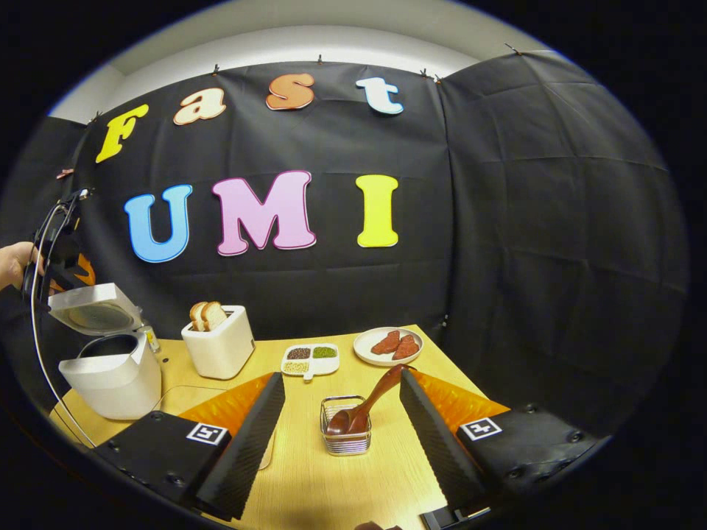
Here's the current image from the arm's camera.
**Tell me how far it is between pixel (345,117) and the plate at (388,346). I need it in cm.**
roughly 96.3 cm

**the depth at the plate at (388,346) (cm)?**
roughly 62.9 cm

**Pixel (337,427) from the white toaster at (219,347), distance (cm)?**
roughly 36.4 cm

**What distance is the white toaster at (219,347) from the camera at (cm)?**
roughly 47.4 cm

